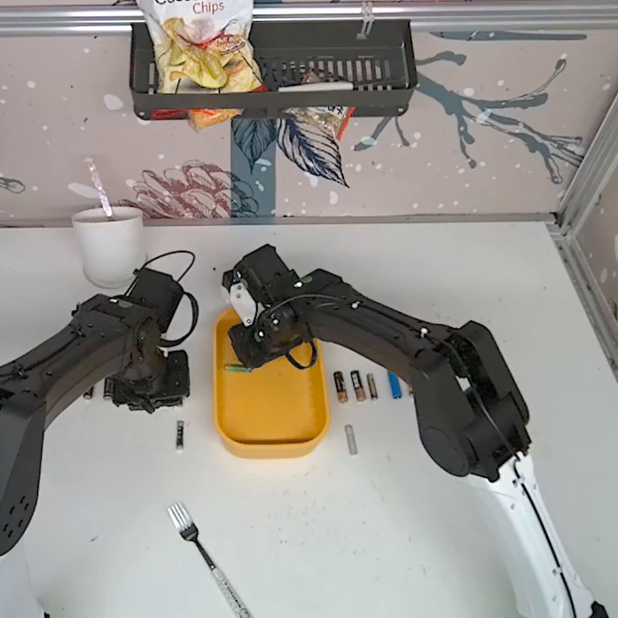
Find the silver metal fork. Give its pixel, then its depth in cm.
(183, 524), 86.9 cm
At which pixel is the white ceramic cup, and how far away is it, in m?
(110, 247), 1.082 m
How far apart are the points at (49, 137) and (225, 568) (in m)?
0.773
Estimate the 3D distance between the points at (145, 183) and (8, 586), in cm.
79.2
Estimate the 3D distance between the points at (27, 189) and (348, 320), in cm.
75.7
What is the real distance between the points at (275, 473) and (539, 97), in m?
0.780
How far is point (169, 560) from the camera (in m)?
0.839
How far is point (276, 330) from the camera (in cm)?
79.7
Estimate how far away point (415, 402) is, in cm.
62.4
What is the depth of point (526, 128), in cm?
116.7
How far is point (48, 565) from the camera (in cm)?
86.0
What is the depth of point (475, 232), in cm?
124.0
